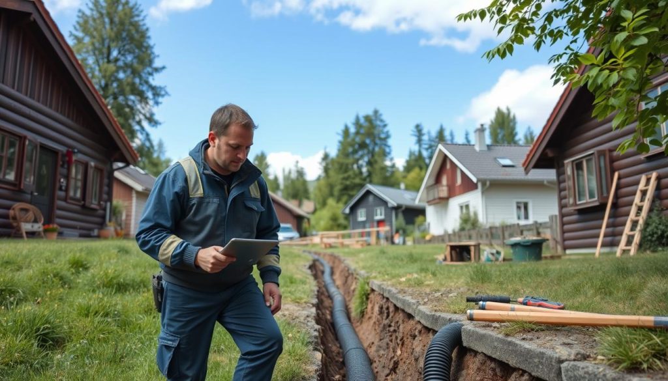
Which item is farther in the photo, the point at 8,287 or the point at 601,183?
the point at 601,183

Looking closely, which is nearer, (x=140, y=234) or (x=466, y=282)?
(x=140, y=234)

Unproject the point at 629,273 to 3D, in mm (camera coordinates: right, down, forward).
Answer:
(3066, 865, 4781)

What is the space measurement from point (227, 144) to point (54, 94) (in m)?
11.4

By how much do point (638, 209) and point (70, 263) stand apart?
1051 centimetres

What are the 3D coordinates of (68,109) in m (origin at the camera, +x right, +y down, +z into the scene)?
(-7.16, -2.18, 12.42)

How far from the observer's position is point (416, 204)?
131ft

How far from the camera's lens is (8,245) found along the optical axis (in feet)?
23.5

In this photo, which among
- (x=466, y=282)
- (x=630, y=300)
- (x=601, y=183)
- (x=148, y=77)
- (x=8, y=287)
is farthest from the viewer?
(x=148, y=77)

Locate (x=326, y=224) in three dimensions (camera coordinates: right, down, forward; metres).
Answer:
(-0.74, 3.32, 45.22)

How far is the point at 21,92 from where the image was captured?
10242 mm

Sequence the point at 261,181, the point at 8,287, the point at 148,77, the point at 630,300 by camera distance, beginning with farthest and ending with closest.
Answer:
the point at 148,77 > the point at 8,287 > the point at 630,300 > the point at 261,181

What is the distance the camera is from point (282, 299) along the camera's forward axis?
21.1 feet

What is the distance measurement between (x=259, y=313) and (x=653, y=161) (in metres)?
9.67

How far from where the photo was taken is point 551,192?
1032 inches

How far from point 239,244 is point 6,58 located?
33.4ft

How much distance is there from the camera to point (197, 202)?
8.64ft

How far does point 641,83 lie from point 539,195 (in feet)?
81.0

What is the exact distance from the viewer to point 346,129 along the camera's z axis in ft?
227

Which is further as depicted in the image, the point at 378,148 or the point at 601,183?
the point at 378,148

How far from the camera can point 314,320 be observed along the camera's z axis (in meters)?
5.59

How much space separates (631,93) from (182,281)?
3283mm

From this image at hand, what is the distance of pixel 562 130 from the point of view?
40.5 ft
